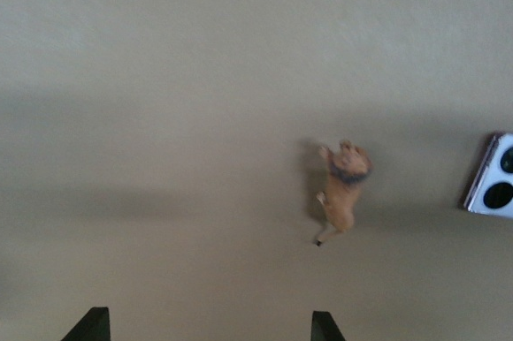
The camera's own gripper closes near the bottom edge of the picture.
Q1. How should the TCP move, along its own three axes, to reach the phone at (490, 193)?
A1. right by 28.2 cm, then up by 5.3 cm, then forward by 20.1 cm

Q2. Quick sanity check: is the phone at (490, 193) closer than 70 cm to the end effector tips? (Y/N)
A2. Y

